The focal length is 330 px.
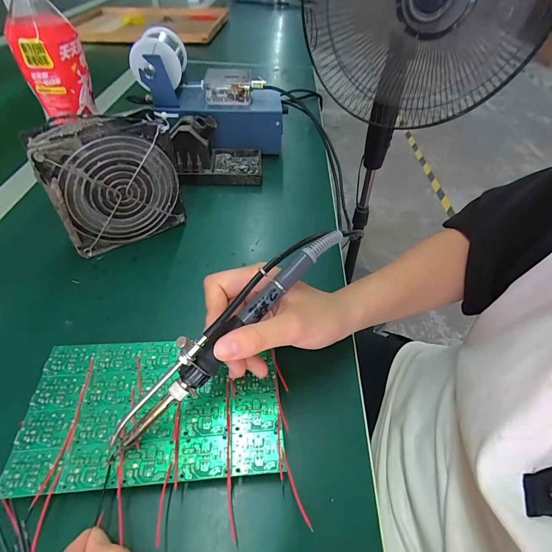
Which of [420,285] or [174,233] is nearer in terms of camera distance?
[420,285]

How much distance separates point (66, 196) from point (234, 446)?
260 millimetres

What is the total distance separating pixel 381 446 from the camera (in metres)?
0.373

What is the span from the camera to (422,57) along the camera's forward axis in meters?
0.580

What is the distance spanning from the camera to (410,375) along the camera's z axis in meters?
0.422

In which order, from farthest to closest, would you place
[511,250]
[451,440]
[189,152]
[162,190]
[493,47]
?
[493,47] > [189,152] > [162,190] > [451,440] > [511,250]

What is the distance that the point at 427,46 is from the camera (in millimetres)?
564

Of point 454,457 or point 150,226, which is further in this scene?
point 150,226

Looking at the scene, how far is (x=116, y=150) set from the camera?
0.303 metres

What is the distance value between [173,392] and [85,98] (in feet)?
1.128

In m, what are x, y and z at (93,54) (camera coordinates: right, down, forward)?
(-0.536, -0.649, 0.981)

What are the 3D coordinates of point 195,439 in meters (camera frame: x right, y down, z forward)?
(-0.054, 0.110, 0.225)

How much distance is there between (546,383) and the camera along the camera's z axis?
0.193m

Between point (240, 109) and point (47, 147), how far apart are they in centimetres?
27.0

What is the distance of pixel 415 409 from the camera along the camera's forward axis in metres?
0.373

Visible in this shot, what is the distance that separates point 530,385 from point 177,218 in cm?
35.5

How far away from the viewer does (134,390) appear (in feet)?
0.806

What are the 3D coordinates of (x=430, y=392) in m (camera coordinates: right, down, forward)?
(0.177, 0.133, 0.384)

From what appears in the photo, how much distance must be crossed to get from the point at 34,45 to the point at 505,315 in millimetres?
494

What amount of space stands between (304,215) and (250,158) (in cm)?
12.7

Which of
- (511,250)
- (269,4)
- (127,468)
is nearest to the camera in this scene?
(127,468)

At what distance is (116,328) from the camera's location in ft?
0.971

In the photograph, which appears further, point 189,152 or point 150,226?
point 189,152
